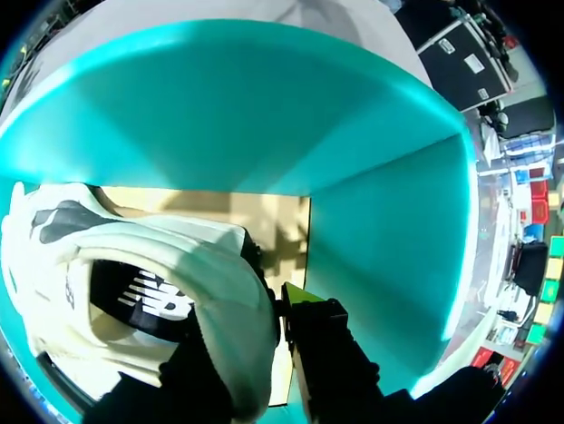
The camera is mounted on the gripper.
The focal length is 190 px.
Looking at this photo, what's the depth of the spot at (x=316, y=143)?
Approx. 6.1 centimeters
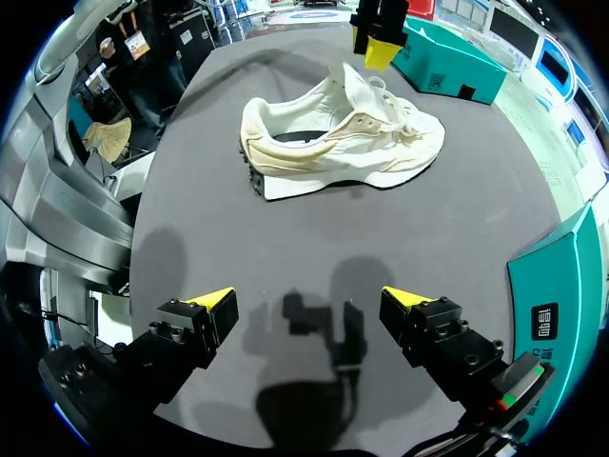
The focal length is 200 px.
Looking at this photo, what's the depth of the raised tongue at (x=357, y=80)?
Approx. 16.8 centimeters
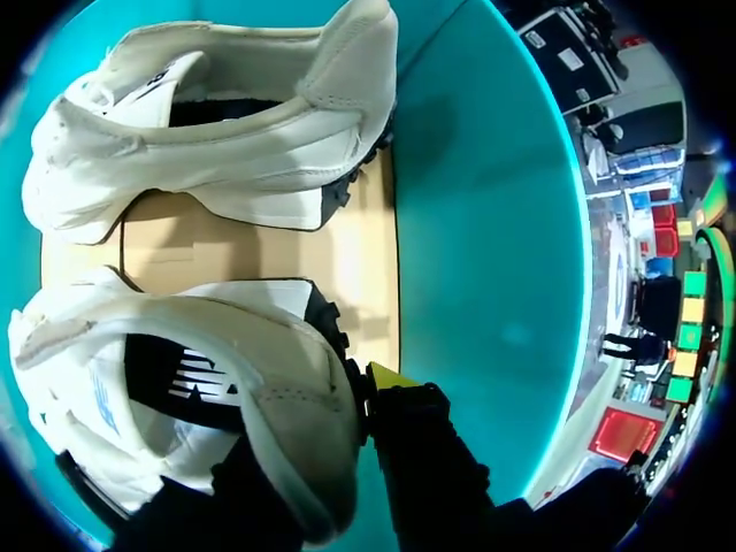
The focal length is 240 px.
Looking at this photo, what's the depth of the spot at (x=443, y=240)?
Approx. 12.5 centimeters
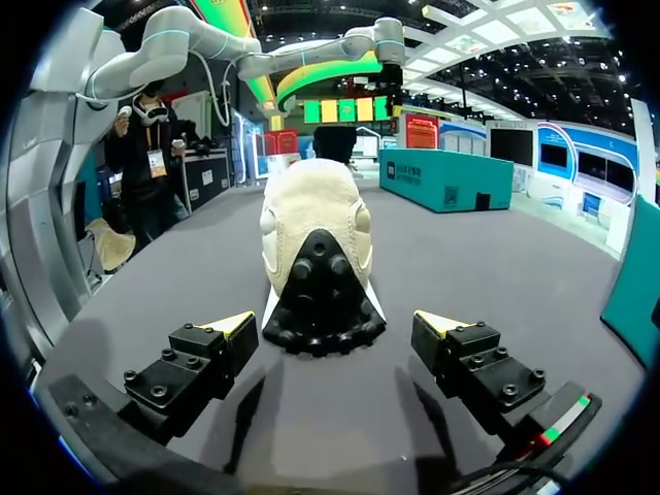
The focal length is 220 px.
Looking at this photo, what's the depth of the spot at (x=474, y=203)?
Approx. 45.6 centimeters
